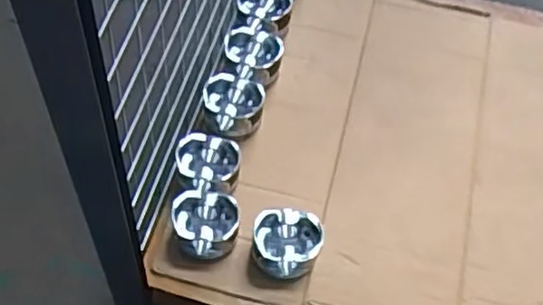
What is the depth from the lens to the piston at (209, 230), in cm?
85.7
